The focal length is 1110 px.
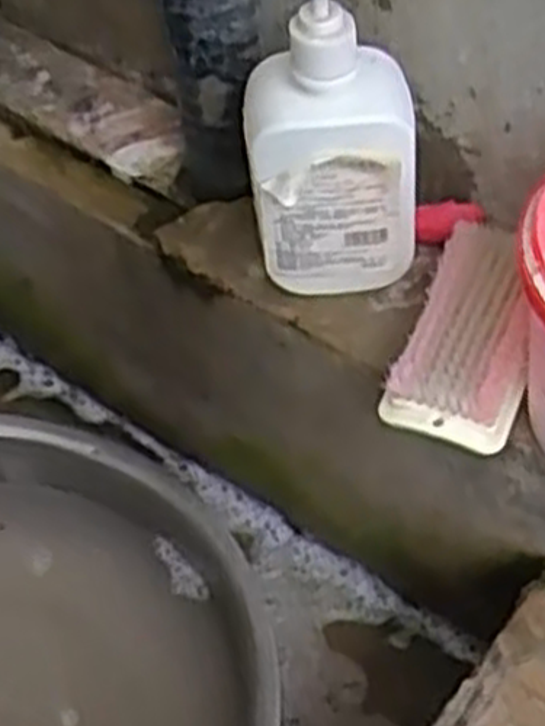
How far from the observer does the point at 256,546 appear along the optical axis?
75.9cm

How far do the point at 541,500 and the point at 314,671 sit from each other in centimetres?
22.3

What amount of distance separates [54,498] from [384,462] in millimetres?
226

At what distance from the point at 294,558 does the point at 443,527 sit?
146 mm

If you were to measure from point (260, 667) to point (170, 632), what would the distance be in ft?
0.25

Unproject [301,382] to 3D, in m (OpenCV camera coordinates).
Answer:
(0.017, 0.011, 0.628)

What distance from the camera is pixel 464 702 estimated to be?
516 mm

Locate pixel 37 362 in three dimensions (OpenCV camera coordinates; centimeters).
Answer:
(-17.8, -0.1, 86.9)

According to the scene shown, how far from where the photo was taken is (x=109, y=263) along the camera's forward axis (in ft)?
2.27

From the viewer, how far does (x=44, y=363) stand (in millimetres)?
864

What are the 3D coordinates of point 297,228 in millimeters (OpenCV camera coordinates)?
(13, -68, 560)

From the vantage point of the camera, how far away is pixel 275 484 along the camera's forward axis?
0.76 meters

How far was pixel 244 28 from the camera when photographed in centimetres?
59.5

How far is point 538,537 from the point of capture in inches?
22.79

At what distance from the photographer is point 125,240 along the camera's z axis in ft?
2.13

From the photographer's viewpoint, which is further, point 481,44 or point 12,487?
point 12,487

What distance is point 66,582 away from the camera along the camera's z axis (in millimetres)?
683

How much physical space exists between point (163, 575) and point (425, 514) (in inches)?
6.44

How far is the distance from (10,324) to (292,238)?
353 millimetres

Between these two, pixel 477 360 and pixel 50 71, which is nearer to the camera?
pixel 477 360
